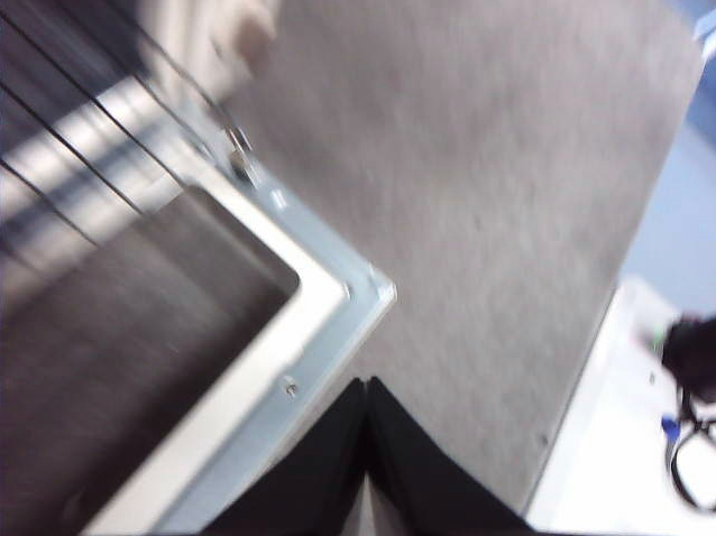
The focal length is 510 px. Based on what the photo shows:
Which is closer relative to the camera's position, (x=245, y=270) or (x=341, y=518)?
(x=341, y=518)

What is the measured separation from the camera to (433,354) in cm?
34.8

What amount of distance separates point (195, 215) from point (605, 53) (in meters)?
0.513

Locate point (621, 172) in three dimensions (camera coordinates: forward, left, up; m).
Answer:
(0.511, -0.265, 0.097)

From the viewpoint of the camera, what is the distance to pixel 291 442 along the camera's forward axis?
29.0cm

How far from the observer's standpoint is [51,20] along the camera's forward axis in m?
0.292

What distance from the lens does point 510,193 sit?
1.431ft

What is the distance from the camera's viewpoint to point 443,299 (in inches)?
14.50

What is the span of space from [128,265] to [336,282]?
4.61 inches

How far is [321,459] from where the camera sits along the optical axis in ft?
0.278

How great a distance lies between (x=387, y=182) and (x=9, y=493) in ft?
0.959

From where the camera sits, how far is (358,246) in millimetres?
357

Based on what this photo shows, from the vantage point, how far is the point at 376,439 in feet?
0.304

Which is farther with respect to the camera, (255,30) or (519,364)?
(519,364)

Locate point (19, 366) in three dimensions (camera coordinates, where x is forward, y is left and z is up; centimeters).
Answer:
(25.4, 16.6, -4.8)

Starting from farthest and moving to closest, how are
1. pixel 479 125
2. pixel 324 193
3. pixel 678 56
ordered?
pixel 678 56 → pixel 479 125 → pixel 324 193

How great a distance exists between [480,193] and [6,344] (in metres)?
0.338

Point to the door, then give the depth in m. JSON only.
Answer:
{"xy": [314, 324], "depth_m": 0.278}
